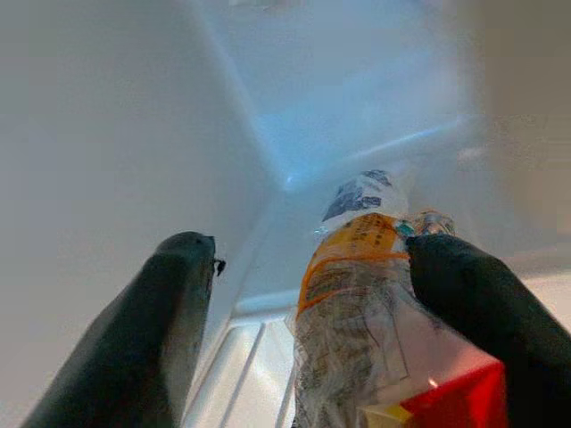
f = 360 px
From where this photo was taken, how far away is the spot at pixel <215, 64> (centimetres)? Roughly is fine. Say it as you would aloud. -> twenty-eight centimetres
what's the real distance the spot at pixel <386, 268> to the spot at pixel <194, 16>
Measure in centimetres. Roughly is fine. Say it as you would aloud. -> twenty-five centimetres
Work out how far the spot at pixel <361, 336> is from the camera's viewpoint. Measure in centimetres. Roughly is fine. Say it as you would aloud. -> seven centimetres
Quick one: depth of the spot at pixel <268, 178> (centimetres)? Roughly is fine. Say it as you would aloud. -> thirty-two centimetres
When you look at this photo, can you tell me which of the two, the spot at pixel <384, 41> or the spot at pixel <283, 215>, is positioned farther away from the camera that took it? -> the spot at pixel <283, 215>
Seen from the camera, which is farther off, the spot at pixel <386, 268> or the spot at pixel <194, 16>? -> the spot at pixel <194, 16>
